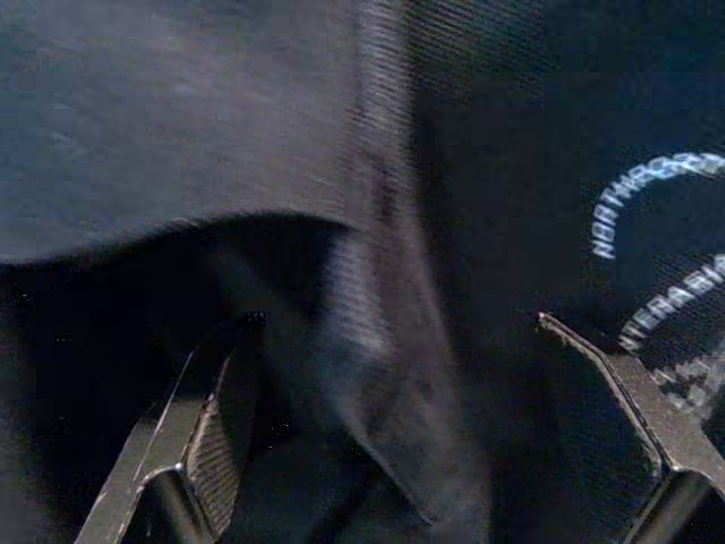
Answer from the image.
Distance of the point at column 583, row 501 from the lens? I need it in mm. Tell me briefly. 99mm, roughly.
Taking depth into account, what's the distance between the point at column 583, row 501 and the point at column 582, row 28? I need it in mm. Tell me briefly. Just about 95mm.
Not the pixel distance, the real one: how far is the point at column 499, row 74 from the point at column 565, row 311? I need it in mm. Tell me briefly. Approximately 54mm.
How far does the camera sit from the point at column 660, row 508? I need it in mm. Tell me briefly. Somewhere near 72mm.
